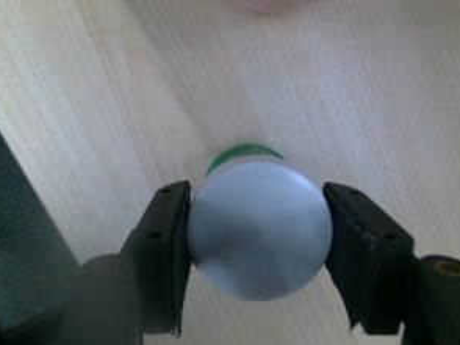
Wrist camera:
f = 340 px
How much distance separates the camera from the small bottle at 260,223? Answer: 3.4 in
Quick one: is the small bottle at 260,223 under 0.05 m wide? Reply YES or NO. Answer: YES
